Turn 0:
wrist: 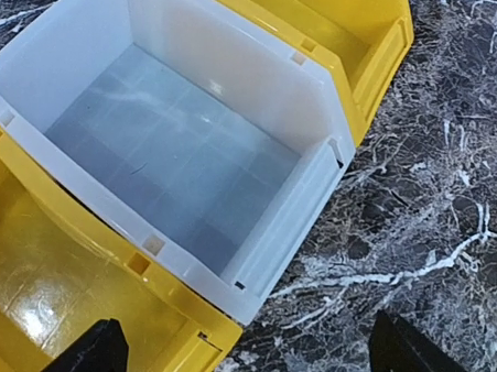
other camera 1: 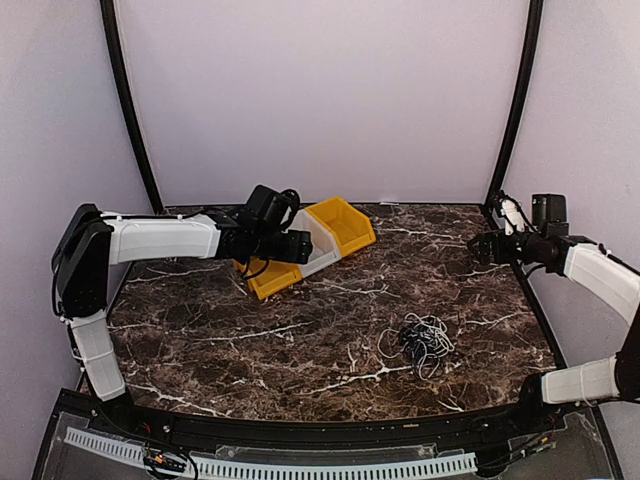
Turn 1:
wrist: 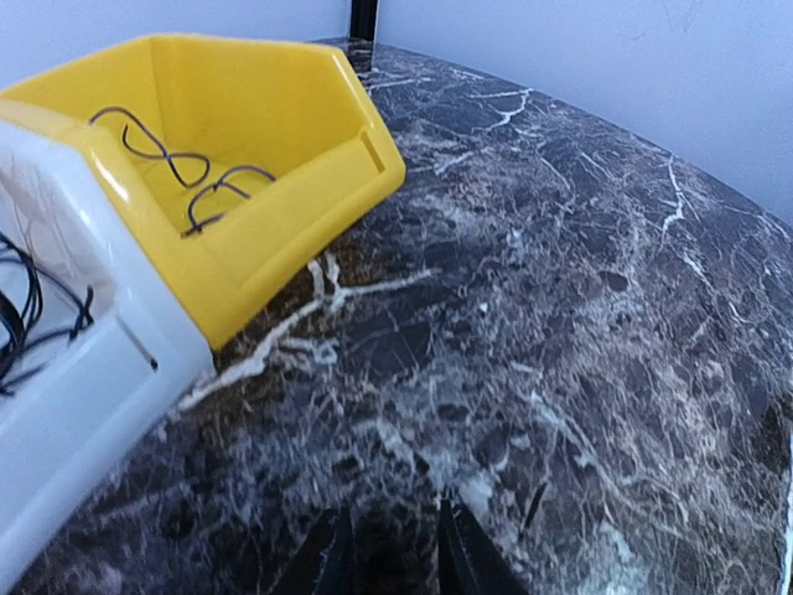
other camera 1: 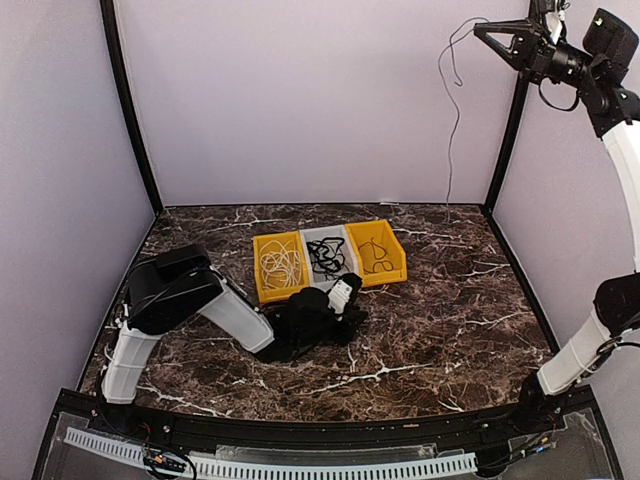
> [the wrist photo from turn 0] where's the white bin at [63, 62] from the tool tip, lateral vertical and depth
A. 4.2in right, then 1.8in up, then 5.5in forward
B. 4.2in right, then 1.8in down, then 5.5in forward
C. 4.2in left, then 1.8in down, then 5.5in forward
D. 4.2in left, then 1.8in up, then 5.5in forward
D. 4.2in left, then 1.8in up, then 5.5in forward
